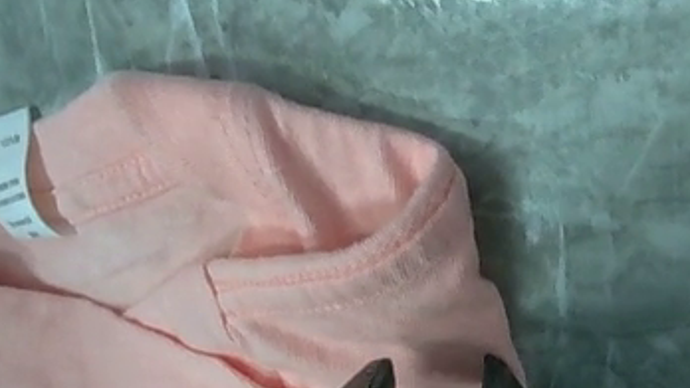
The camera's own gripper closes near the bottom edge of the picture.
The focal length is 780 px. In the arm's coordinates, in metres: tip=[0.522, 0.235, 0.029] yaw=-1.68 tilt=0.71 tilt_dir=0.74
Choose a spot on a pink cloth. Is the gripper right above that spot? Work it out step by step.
Pink cloth: pixel (256, 246)
Spot straight below the gripper: (447, 369)
Offset right in the image ≈ -0.049 m
Offset up in the image ≈ 0.016 m
Image right, in the arm's axes = (cos(yaw), sin(yaw)) = (cos(-1.68), sin(-1.68)) = (-0.109, -0.994)
Image up, in the arm's axes = (-sin(yaw), cos(yaw)) = (0.994, -0.109)
Move = offset right · image right + offset up · image up = -0.049 · (-0.109, -0.994) + 0.016 · (0.994, -0.109) = (0.021, 0.047) m
New position = tip + move = (0.522, 0.235) + (0.021, 0.047) = (0.543, 0.282) m
Distance to move = √(0.021² + 0.047²) = 0.051 m
Lined up (within 0.02 m)? 0.051 ≥ 0.02, so no
